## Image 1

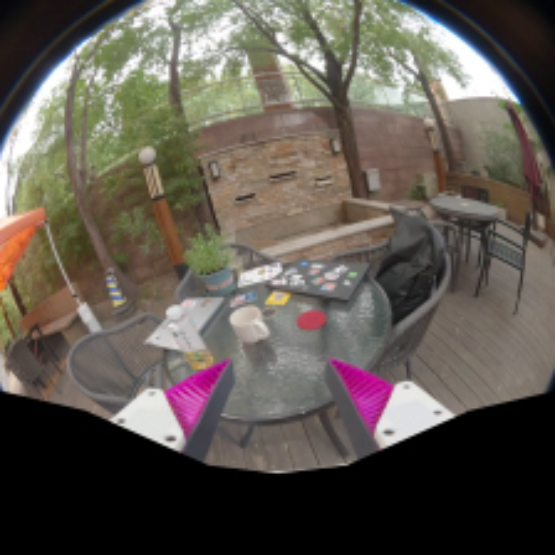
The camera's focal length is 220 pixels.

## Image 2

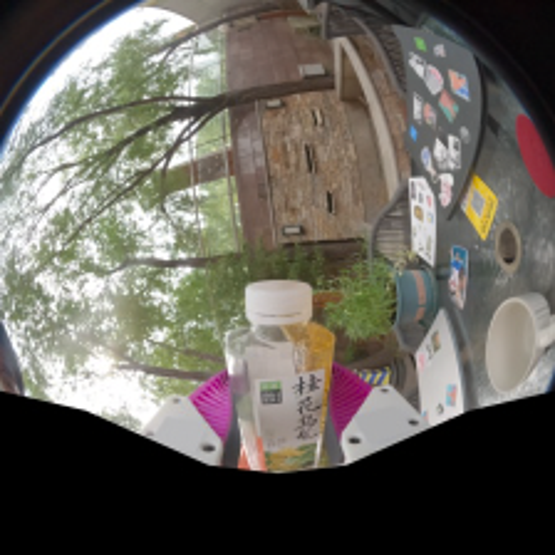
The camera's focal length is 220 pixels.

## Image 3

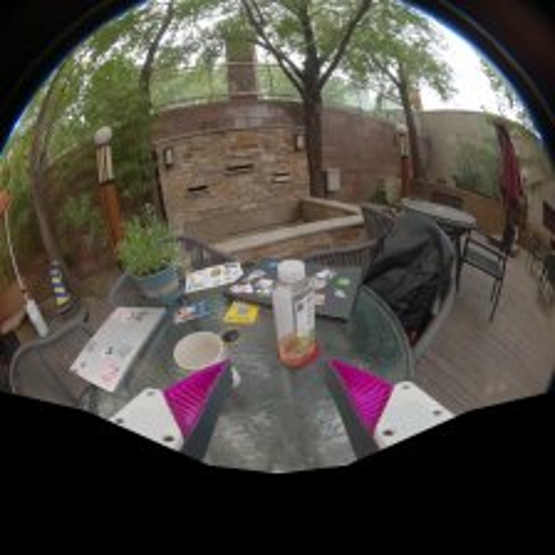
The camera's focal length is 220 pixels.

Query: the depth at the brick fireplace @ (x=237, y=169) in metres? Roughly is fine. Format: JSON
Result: {"estimate_m": 3.1}
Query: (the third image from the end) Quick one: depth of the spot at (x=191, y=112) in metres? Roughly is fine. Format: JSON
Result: {"estimate_m": 2.5}
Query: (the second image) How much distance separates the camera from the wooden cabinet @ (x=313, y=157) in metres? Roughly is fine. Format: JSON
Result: {"estimate_m": 2.9}
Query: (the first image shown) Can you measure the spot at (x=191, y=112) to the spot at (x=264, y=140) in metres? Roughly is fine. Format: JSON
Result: {"estimate_m": 1.3}
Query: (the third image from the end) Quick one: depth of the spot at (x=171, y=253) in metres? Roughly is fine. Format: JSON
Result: {"estimate_m": 2.5}
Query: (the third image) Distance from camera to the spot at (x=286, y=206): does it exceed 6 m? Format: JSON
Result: {"estimate": false}
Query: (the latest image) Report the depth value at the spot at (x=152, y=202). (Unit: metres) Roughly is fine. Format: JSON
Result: {"estimate_m": 2.7}
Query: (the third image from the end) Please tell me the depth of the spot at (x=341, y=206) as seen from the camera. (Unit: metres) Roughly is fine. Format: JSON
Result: {"estimate_m": 3.8}
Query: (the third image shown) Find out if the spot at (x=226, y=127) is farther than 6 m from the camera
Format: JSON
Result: {"estimate": false}
